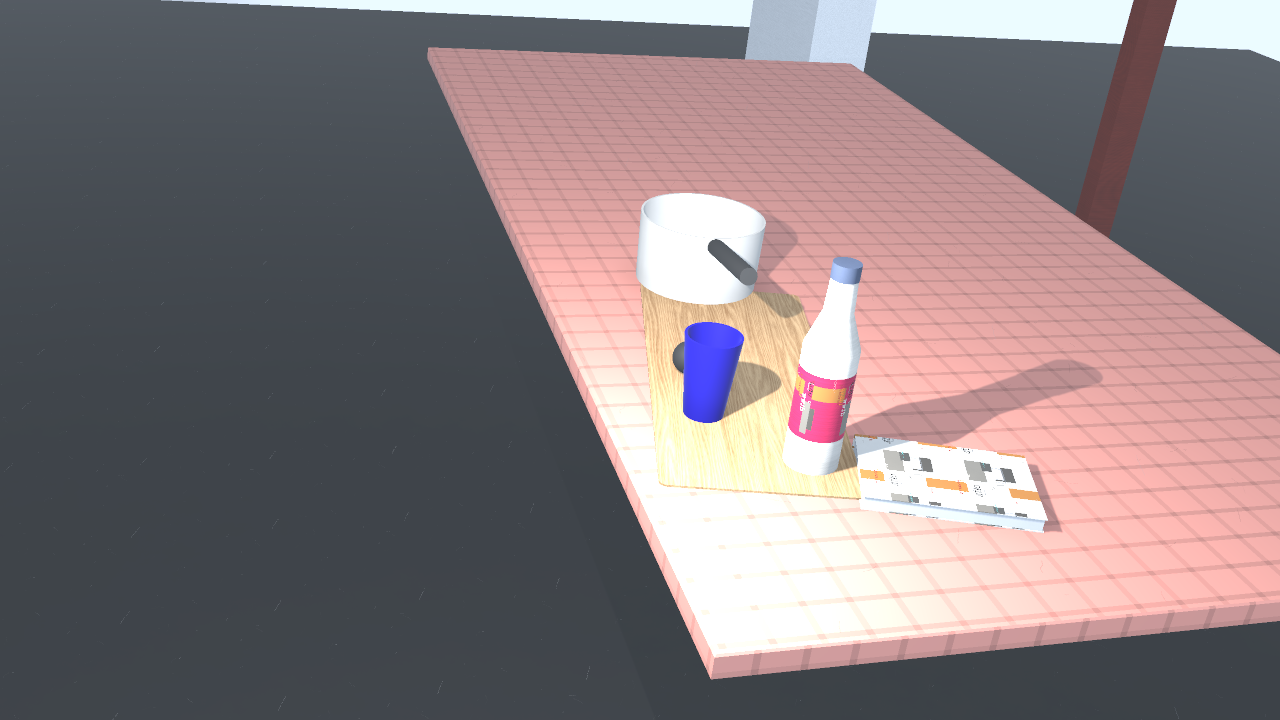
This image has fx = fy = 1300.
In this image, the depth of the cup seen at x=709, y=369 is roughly 1.41 m.
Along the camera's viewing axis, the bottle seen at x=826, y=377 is 1.32 m out.
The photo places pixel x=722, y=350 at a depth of 1.40 m.
